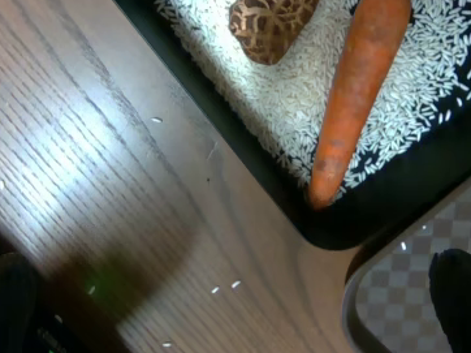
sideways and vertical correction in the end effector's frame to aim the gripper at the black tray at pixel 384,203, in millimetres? 94mm right and 87mm down
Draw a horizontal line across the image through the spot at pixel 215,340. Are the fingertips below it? no
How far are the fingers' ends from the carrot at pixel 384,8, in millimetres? about 176mm
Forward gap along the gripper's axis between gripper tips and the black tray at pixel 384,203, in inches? about 5.6in
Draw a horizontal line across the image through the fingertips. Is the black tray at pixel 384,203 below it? no
